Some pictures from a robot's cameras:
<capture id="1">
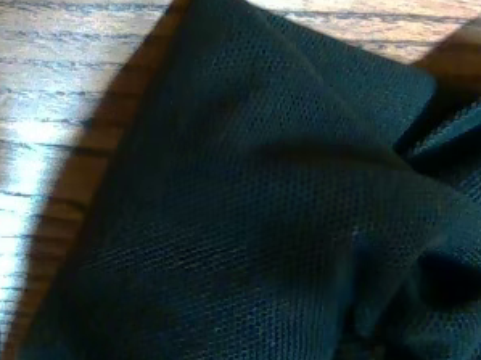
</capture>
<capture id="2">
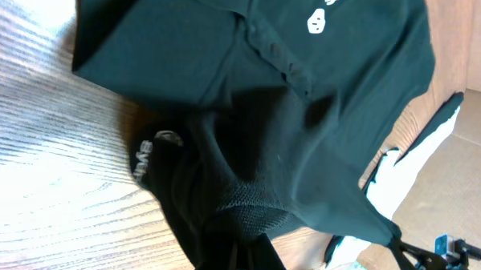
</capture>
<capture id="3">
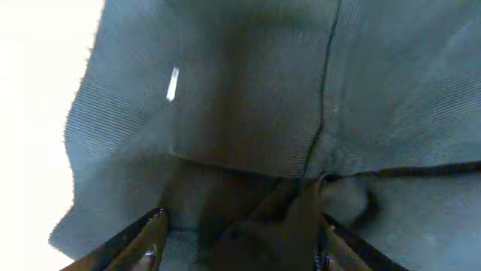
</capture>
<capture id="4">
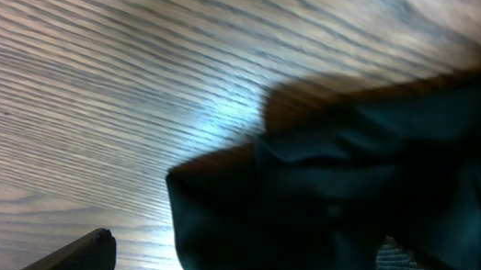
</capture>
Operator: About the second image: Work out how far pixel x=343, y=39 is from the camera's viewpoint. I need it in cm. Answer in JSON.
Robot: {"result_cm": 30.5}
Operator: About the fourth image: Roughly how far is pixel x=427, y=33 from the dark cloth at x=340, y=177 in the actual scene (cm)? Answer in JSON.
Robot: {"result_cm": 6.6}
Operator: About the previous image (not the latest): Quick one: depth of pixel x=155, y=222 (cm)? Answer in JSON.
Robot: {"result_cm": 8.6}
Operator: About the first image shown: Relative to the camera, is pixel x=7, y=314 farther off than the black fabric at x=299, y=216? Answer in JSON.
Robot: {"result": true}
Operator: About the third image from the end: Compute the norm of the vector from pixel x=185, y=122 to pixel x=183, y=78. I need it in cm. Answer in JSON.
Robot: {"result_cm": 3.2}
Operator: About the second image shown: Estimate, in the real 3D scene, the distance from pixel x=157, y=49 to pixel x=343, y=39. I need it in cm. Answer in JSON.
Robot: {"result_cm": 22.8}
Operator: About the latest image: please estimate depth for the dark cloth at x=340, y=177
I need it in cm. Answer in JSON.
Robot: {"result_cm": 13.3}
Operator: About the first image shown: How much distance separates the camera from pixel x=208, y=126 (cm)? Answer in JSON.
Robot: {"result_cm": 9.5}
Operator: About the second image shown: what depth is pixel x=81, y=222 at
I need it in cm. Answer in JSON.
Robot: {"result_cm": 19.5}
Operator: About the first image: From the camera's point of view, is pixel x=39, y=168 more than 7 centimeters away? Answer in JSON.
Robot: {"result": true}
